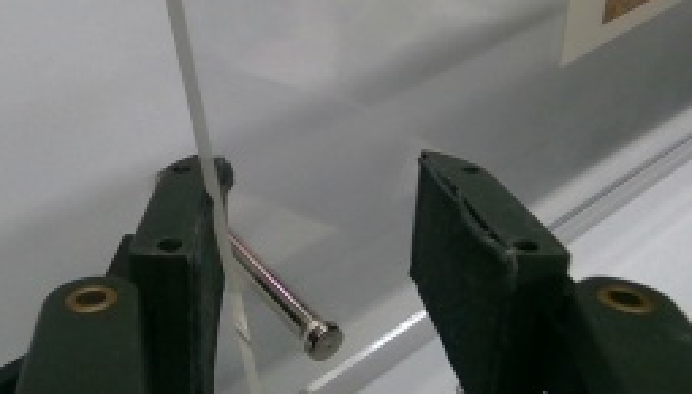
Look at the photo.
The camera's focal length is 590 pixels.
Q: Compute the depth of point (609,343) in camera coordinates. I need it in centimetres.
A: Around 6.8 centimetres.
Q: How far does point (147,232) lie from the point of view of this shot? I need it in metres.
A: Around 0.079 metres.
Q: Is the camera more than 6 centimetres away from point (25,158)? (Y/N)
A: Y.
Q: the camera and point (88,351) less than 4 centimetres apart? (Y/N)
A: N.
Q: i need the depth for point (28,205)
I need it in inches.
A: Around 5.5 inches.
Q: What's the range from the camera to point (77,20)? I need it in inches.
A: Around 6.9 inches.
